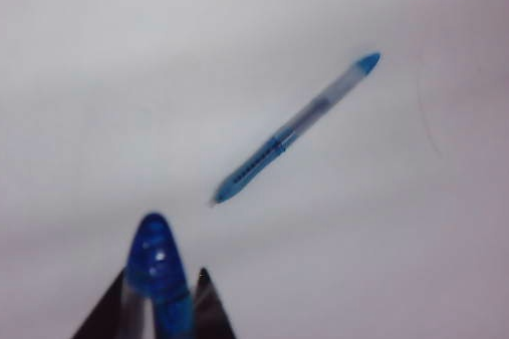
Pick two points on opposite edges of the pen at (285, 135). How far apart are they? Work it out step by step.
Real size ~ 13.7 cm
Edge pixels: (212, 203), (376, 53)
Apparent size = sqrt((376 - 212)**2 + (203 - 53)**2) = 222 px
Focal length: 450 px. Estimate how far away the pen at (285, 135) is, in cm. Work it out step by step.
Distance = focal length * real size / apparent size = 450 * 13.7 / 222 = 27.8 cm
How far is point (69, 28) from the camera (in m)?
0.255
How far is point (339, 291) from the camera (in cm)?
26.9
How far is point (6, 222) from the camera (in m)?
0.241
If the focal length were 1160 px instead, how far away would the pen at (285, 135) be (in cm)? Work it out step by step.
Distance = focal length * real size / apparent size = 1160 * 13.7 / 222 = 71.6 cm
